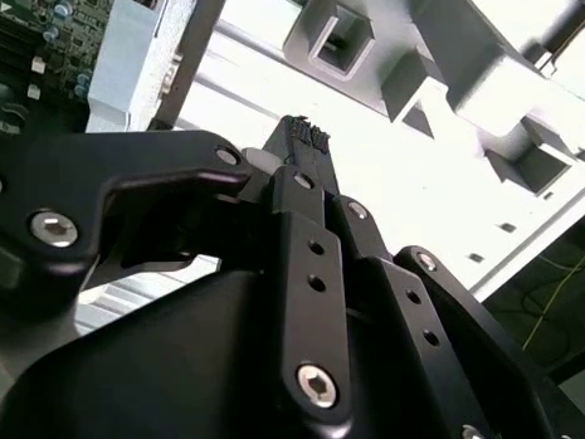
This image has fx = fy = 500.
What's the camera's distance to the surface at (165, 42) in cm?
21.0 cm.
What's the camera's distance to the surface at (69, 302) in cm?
7.4 cm.
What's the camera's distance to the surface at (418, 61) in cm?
32.7 cm.
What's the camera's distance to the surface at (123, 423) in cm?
5.8 cm.
